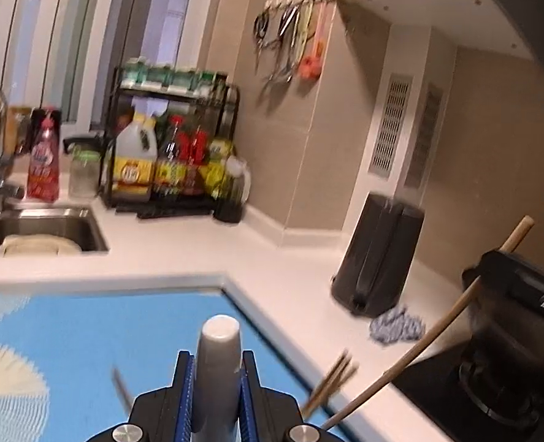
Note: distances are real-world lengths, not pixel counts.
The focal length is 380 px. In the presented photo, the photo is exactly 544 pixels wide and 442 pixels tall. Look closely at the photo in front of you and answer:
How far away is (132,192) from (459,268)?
0.96m

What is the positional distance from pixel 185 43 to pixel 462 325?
123.8 centimetres

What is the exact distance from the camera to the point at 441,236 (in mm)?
1022

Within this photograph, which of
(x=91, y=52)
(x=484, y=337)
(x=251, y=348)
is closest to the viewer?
(x=484, y=337)

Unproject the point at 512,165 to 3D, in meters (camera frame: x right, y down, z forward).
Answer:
(0.639, -0.163, 0.846)

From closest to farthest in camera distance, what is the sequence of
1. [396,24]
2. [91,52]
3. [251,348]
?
1. [251,348]
2. [396,24]
3. [91,52]

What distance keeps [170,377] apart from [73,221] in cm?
64.4

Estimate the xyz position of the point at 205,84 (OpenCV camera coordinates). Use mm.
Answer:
(-198, -441, 1139)

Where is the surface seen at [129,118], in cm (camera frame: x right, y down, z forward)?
(-41.2, -31.5, 104.1)

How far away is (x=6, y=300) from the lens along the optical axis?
1.727ft

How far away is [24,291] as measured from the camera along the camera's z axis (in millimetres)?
567

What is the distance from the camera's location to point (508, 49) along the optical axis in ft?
2.57

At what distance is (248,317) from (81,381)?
1.195 feet

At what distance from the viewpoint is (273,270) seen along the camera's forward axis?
34.84 inches

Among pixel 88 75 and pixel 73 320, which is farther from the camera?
pixel 88 75

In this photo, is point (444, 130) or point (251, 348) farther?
point (444, 130)

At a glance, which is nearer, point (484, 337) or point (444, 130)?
point (484, 337)

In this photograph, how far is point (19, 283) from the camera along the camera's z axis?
1.839ft

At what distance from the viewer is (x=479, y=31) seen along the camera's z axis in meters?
0.75

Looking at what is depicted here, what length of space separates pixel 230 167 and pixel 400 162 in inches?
19.26

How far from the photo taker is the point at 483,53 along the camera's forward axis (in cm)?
88.7

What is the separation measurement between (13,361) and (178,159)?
2.600ft

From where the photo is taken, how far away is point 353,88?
98.0cm
